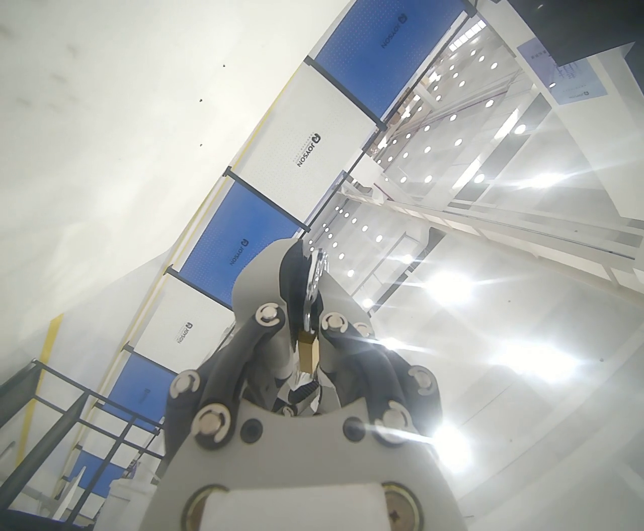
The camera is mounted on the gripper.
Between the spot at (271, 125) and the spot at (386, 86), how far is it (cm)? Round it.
approx. 129 cm

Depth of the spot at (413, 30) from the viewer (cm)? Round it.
approx. 232 cm

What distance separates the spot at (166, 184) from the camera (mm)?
approx. 280 mm

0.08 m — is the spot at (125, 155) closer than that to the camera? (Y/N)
N

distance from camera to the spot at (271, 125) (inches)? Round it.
approx. 102 in

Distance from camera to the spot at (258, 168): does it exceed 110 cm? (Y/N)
Y

